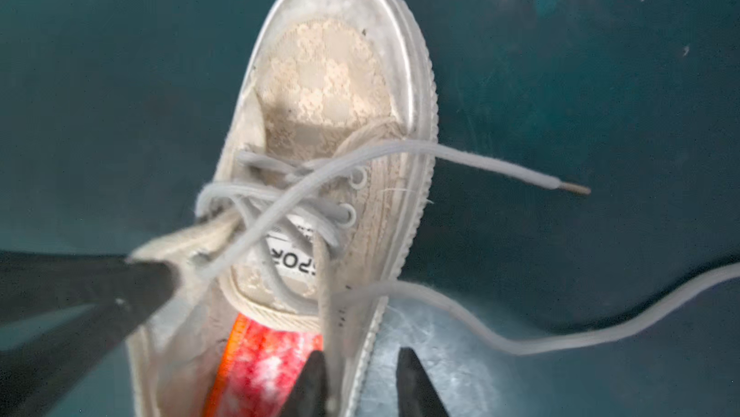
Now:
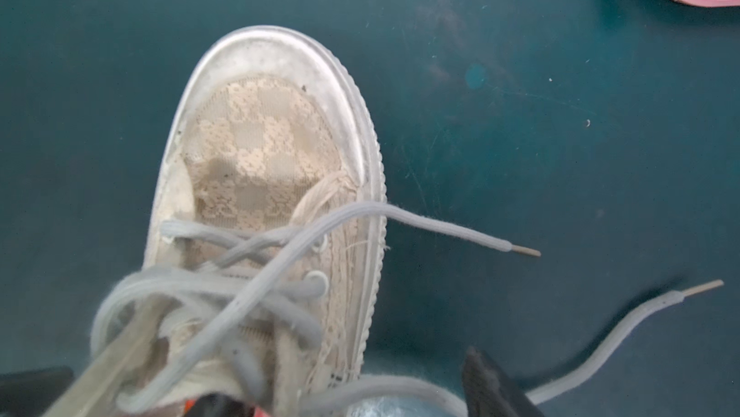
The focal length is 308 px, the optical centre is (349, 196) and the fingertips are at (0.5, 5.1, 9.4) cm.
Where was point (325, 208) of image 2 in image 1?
[364, 145]
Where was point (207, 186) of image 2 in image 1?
[273, 118]
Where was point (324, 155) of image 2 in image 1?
[376, 100]
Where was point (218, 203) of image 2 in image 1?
[281, 135]
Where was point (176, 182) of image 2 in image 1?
[250, 114]
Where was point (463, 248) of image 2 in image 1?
[509, 185]
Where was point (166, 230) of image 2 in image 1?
[240, 156]
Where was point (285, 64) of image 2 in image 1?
[349, 6]
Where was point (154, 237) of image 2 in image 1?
[227, 156]
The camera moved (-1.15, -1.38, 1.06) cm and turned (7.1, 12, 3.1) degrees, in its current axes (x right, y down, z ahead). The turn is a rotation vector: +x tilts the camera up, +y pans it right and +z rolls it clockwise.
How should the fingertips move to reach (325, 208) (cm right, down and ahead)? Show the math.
Same point in image 1: (364, 145)
Lens distortion: small, but non-square pixels can throw off triangulation
Depth ≈ 12.4 cm
Right of the camera = (x - centre x) × depth / focal length = (325 - 349) × 12.4 / 308 = -1.0 cm
Down from the camera = (y - centre y) × depth / focal length = (208 - 196) × 12.4 / 308 = 0.5 cm
From the fingertips = (right, down, depth) - fingertips = (-1.0, 0.5, 12.4) - (0.5, 5.1, 9.4) = (-1.5, -4.6, 3.0) cm
Between the fingers? no
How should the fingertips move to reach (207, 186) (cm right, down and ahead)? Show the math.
Same point in image 1: (273, 118)
Lens distortion: small, but non-square pixels can throw off triangulation
Depth ≈ 13.9 cm
Right of the camera = (x - centre x) × depth / focal length = (207 - 349) × 13.9 / 308 = -6.4 cm
Down from the camera = (y - centre y) × depth / focal length = (186 - 196) × 13.9 / 308 = -0.5 cm
From the fingertips = (right, down, depth) - fingertips = (-6.4, -0.5, 13.9) - (0.5, 5.1, 9.4) = (-6.9, -5.6, 4.5) cm
Between the fingers? no
